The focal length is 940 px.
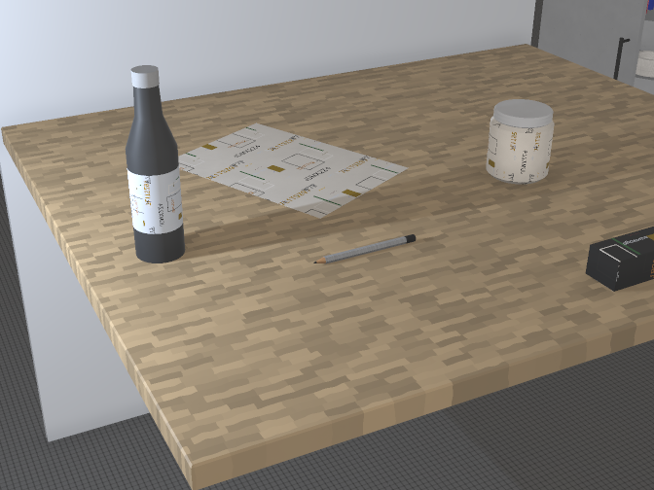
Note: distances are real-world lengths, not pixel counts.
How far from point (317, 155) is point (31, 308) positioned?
63.4 centimetres

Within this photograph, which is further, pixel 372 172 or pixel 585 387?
pixel 585 387

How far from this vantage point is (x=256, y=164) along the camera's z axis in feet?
4.527

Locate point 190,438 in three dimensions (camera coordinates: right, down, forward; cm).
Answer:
(-12.3, 17.4, 83.5)

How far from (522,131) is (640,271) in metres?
0.293

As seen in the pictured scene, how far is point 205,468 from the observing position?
2.663 feet

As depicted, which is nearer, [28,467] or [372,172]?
[372,172]

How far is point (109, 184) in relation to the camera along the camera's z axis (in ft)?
4.321

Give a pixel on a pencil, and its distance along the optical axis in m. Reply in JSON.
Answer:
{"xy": [366, 249], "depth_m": 1.136}

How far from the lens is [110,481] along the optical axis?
172.0 centimetres

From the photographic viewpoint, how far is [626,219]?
1.230m

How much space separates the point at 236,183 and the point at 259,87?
1.382 ft

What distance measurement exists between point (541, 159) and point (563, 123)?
0.254 m

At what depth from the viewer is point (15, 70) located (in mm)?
1483

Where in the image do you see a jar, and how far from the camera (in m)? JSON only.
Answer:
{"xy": [520, 141], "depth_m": 1.288}

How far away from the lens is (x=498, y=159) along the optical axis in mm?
1316

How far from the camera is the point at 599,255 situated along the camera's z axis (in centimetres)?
107.5

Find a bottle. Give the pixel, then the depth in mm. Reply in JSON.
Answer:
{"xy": [154, 174], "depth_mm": 1062}

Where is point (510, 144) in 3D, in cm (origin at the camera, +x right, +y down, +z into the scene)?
(25.2, -13.9, 129.5)

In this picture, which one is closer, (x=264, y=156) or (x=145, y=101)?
(x=145, y=101)
